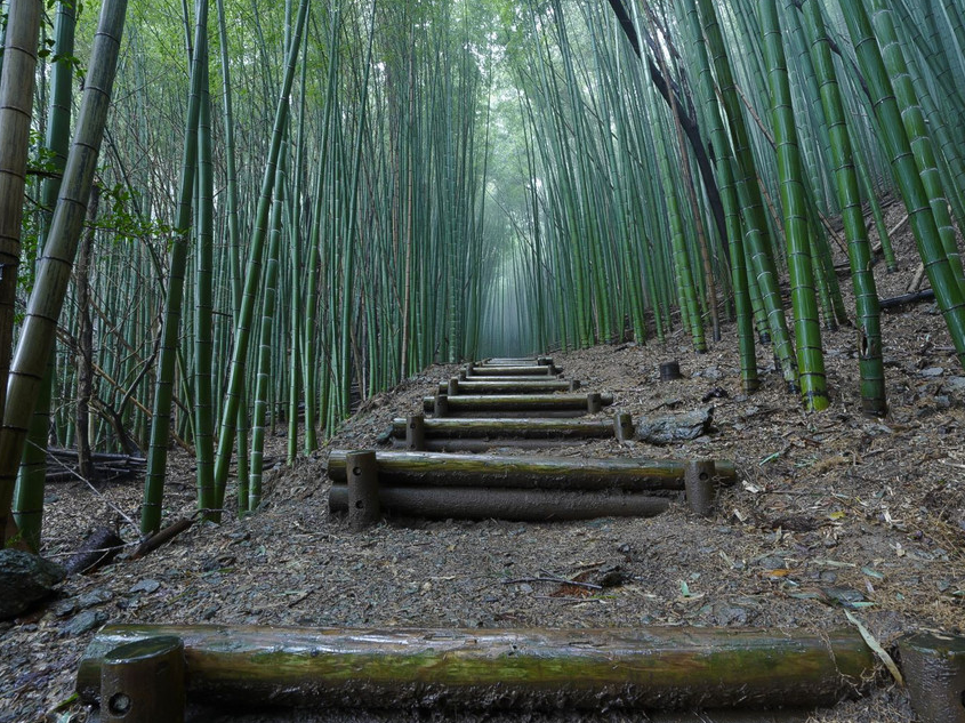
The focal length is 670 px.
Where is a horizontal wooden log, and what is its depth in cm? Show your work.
Position in the image: (501, 665)
Edge pixels: (82, 659), (875, 672)
Size in pixels = sqrt((875 - 82)**2 + (672 - 659)**2) = 793 px
Physical size ~ 121.3 cm
Depth = focal length * physical size / size in pixels = 670 * 121.3 / 793 = 102.5 cm
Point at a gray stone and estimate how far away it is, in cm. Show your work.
Position in the image: (673, 427)
Edge pixels: (635, 434), (710, 420)
Size in pixels = sqrt((710 - 635)**2 + (434 - 420)**2) = 76 px
Physical size ~ 25.4 cm
Depth = focal length * physical size / size in pixels = 670 * 25.4 / 76 = 223.9 cm
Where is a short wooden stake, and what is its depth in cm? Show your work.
Position in the image: (362, 489)
Edge pixels: (362, 451), (363, 528)
Size in pixels = sqrt((363 - 362)**2 + (528 - 451)**2) = 77 px
Physical size ~ 20.5 cm
Depth = focal length * physical size / size in pixels = 670 * 20.5 / 77 = 178.4 cm
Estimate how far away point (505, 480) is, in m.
1.82
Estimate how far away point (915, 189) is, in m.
1.66
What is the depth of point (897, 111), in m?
1.65
